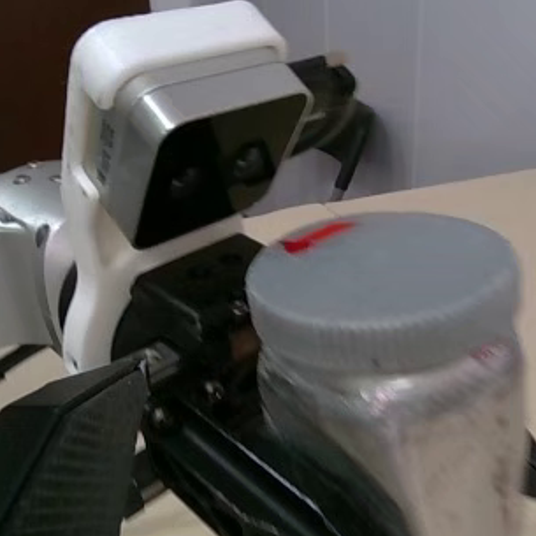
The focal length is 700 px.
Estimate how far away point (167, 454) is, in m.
0.155
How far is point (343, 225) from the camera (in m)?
0.147
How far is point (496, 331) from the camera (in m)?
0.117
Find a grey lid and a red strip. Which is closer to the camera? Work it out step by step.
Grey lid: at (373, 290), depth ≈ 11.7 cm
Red strip: at (308, 241), depth ≈ 14.2 cm
Comparison: 11.7 < 14.2
Closer: grey lid
